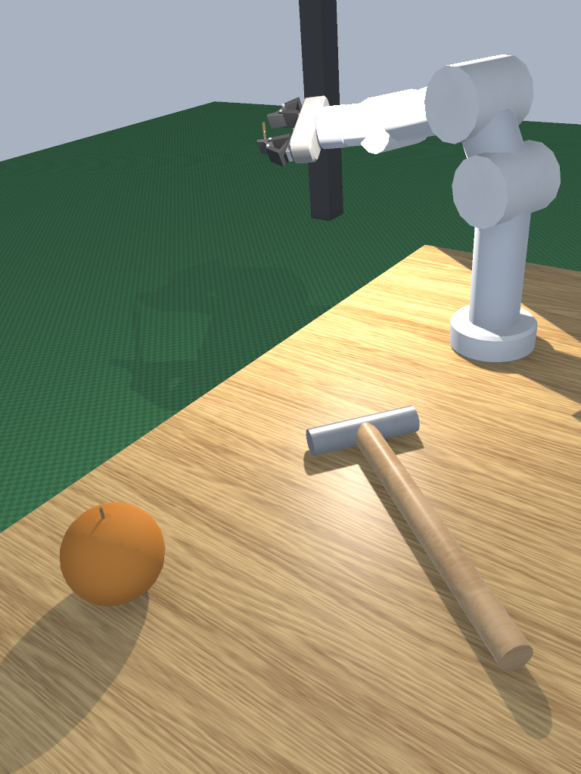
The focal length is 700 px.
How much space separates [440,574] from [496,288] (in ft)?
1.219

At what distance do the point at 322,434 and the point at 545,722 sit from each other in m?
0.316

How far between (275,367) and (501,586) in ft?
1.300

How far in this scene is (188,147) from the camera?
4677 mm

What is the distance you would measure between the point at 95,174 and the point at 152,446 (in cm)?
388.0

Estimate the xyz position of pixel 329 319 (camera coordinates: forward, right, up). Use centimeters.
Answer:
(94.1, 5.2, 9.1)

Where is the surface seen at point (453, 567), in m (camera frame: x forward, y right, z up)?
(0.522, 0.121, -0.134)

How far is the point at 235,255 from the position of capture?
114.40 inches

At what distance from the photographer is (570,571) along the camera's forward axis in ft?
1.775

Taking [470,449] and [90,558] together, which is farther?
[470,449]

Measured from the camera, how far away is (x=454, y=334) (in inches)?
32.70

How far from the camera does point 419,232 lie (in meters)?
2.978

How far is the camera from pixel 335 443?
678 millimetres

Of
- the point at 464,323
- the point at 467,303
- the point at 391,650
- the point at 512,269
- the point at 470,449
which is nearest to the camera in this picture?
the point at 391,650

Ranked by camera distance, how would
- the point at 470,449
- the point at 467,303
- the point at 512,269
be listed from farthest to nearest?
1. the point at 467,303
2. the point at 512,269
3. the point at 470,449

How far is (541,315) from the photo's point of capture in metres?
0.906

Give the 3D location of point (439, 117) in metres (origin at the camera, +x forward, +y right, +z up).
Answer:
(0.739, 0.157, 0.284)

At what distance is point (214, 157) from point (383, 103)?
360.8 cm

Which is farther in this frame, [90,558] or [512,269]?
[512,269]

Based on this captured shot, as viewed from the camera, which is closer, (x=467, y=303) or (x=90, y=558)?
(x=90, y=558)

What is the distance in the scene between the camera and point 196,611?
21.00 inches

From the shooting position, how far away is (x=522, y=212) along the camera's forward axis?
737mm

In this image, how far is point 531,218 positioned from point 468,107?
2.512 m
